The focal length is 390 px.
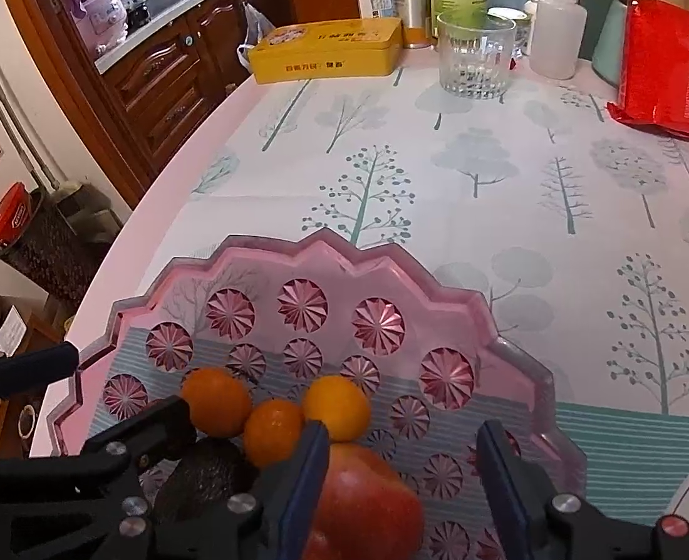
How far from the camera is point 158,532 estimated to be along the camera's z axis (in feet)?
0.224

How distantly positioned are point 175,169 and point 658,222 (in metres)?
0.475

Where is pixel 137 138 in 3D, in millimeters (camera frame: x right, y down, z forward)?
(-658, -455, 1021)

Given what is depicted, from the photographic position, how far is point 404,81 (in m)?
0.399

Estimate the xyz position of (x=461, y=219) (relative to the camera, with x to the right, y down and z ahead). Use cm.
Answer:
(8.5, -4.6, 27.1)

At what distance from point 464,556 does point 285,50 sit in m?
0.515

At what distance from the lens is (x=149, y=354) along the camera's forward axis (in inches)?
7.95

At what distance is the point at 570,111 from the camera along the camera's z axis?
0.337m

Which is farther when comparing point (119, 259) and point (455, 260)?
point (119, 259)

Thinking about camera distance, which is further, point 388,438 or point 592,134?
point 592,134

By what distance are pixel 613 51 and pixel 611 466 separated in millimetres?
487

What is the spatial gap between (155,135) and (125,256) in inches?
41.63

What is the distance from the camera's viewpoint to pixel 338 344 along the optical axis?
199 millimetres

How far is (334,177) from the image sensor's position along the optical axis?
318 millimetres

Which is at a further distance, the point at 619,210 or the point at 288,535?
the point at 619,210

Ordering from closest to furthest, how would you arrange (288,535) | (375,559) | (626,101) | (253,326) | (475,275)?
(288,535)
(375,559)
(253,326)
(475,275)
(626,101)

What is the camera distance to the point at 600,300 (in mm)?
216

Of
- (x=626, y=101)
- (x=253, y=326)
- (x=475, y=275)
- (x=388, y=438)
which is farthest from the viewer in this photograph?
(x=626, y=101)

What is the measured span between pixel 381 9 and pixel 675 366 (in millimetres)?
548

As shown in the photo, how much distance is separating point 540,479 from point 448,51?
392mm

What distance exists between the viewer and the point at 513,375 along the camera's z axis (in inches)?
5.46

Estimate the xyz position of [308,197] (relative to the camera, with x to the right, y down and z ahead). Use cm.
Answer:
(-3.1, -6.8, 31.0)

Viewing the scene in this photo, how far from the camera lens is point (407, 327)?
0.179 meters
